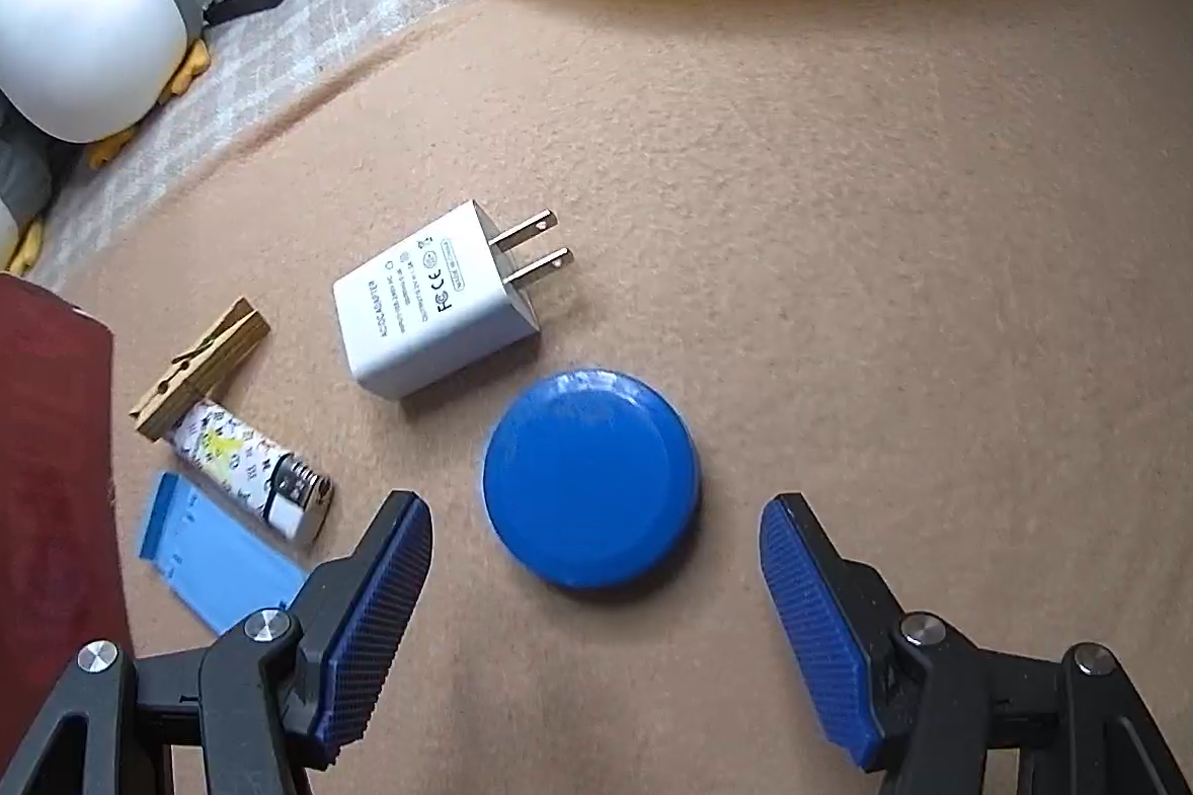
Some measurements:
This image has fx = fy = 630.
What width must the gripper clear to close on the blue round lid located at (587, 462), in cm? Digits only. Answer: 4.9
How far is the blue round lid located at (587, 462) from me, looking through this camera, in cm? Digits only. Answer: 13.8
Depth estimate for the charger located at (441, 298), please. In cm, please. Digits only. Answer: 15.1
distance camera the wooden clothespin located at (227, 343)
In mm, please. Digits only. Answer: 182
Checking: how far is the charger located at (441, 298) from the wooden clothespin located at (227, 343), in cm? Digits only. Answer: 9.0
